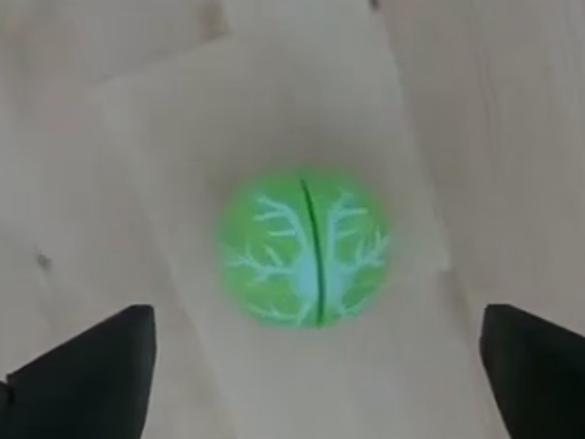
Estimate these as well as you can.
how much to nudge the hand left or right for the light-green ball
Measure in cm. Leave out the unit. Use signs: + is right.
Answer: -0.1
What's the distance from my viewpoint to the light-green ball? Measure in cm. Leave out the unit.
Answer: 15.9
